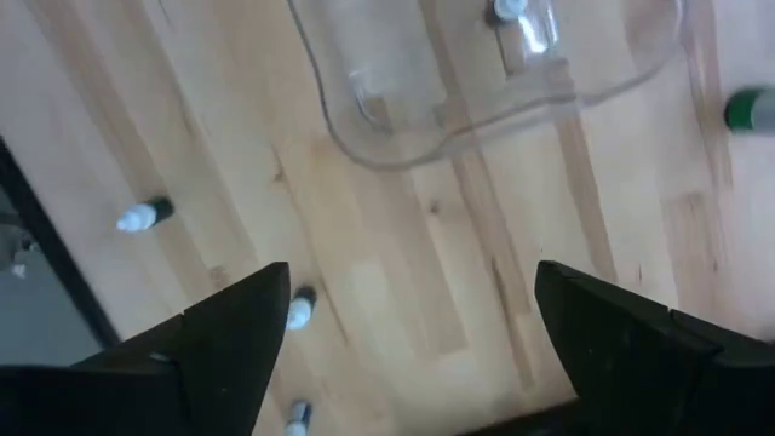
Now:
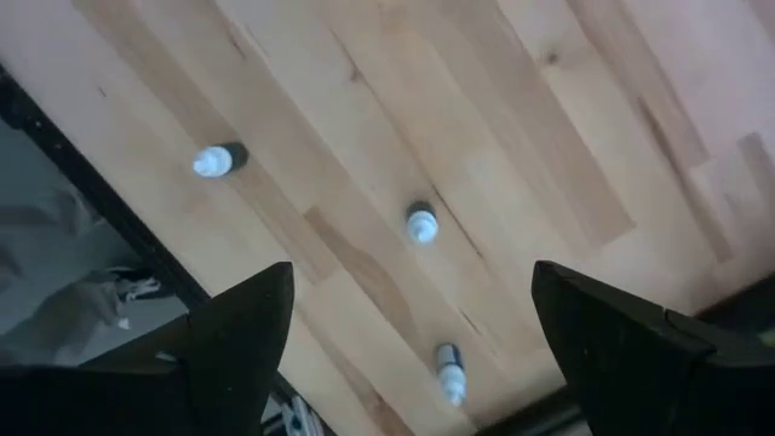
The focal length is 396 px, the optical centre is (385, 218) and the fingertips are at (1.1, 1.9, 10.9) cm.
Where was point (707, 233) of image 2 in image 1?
[519, 364]
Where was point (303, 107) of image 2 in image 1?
[231, 188]
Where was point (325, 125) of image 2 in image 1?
[245, 207]
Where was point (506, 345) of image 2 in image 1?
[352, 412]
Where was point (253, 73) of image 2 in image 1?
[196, 150]
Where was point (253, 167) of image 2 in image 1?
[175, 222]
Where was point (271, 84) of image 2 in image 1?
[209, 163]
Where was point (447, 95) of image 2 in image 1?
[349, 213]
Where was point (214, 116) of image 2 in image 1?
[155, 177]
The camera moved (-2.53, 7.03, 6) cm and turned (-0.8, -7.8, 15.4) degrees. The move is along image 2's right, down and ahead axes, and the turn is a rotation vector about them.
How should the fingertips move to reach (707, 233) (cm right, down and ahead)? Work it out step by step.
Same point in image 1: (519, 364)
Lens distortion: small
Without the rotation = (519, 364) rotated by (0.8, 7.8, -15.4) degrees = (617, 316)
Disparity in x = 617 − 707 = -90 px
Pixels from centre = 617 − 385 = 232 px
Depth = (focal length × move right − pixels from centre × move ahead) / disparity = (396 × (-2.53) − 232 × 6) / (-90) = (-1001.88 − 1392) / (-90) = -2393.88 / (-90) = 26.6 cm
Right of the camera ≈ 22.0 cm
Down from the camera ≈ 1.0 cm
Offset = (right, down, depth) − fingertips = (22.0, 1.0, 26.6) − (1.1, 1.9, 10.9) = (20.9, -0.9, 15.7) cm
If I closed now, would that point be between the fingertips? no
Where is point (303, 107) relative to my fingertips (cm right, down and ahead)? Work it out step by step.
Same point in image 1: (231, 188)
Lens distortion: small
Without the rotation = (231, 188) rotated by (0.8, 7.8, -15.4) degrees = (287, 217)
Disparity in y = 217 − 107 = 110 px
Pixels from centre = 217 − 218 = -1 px
Depth = (focal length × move down − pixels from centre × move ahead) / disparity = (396 × 7.03 − (-1) × 6) / 110 = (2783.88 − (-6)) / 110 = 2789.88 / 110 = 25.4 cm
Right of the camera = (x − centre x) × depth / focal length = (303 − 385) × 25.4 / 396 = -5.3 cm
Down from the camera = (y − centre y) × depth / focal length = (107 − 218) × 25.4 / 396 = -7.1 cm
Offset = (right, down, depth) − fingertips = (-5.3, -7.1, 25.4) − (1.1, 1.9, 10.9) = (-6.4, -9.0, 14.5) cm
If I closed now, would that point be between the fingertips? no
